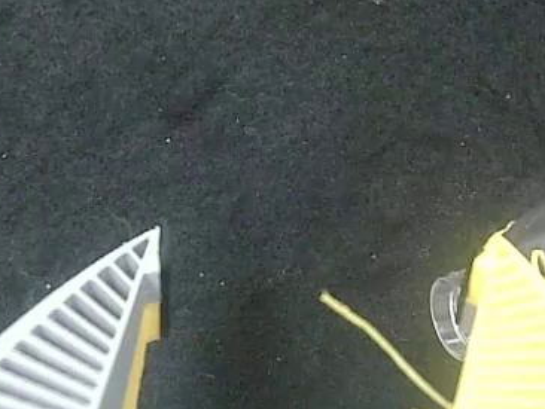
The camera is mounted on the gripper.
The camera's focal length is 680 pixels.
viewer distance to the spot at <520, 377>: 10.6 centimeters
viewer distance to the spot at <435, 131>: 18.2 centimeters
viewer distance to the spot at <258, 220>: 16.9 centimeters
